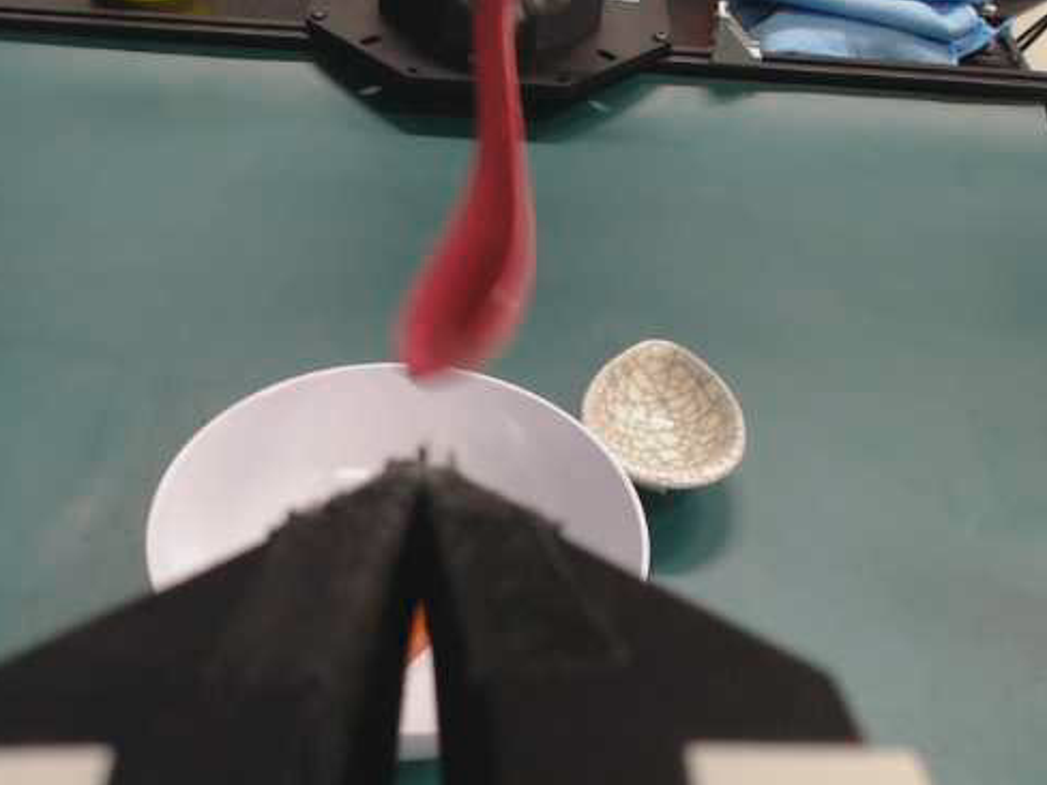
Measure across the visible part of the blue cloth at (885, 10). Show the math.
Physical size ≈ 17.1 cm
Endpoints: (727, 0), (980, 16)
Size in the image = sqrt((980 - 727)^2 + (16 - 0)^2) = 254 px
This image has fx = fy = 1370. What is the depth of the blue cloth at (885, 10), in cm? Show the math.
Distance = focal length * physical size / size in the image = 1370 * 17.1 / 254 = 92.2 cm
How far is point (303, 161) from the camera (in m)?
0.744
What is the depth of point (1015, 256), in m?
0.707
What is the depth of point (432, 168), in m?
0.747
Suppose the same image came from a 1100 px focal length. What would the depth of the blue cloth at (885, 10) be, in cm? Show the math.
Distance = focal length * physical size / size in the image = 1100 * 17.1 / 254 = 74.1 cm
